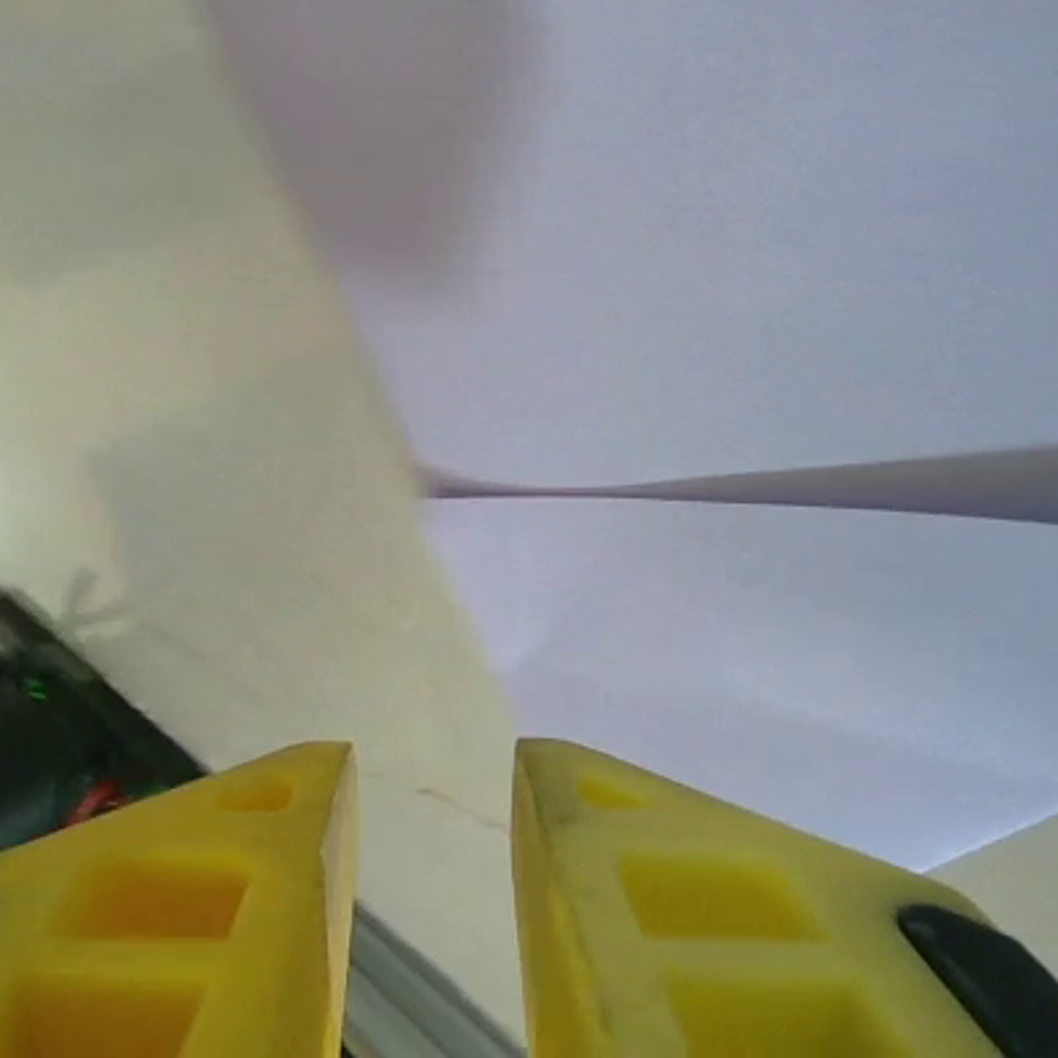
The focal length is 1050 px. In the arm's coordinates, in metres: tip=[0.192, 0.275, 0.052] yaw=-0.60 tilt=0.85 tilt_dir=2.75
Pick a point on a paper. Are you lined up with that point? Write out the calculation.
Paper: pixel (902, 686)
Going straight down, the gripper lands at: (726, 569)
Error right in the image ≈ 0.021 m
Error up in the image ≈ -0.001 m
Image right, in the arm's axes = (cos(yaw), sin(yaw)) = (cos(-0.60), sin(-0.60)) = (0.825, -0.565)
Image up, in the arm's axes = (-sin(yaw), cos(yaw)) = (0.565, 0.825)
Move = error right · image right + error up · image up = 0.021 · (0.825, -0.565) + (-0.001) · (0.565, 0.825) = (0.017, -0.013) m
Goal = tip + move = (0.192, 0.275) + (0.017, -0.013) = (0.209, 0.262) m
Distance to move = √(0.017² + (-0.013)²) = 0.021 m
Lined up (within 0.02 m)? 0.021 ≥ 0.02, so no
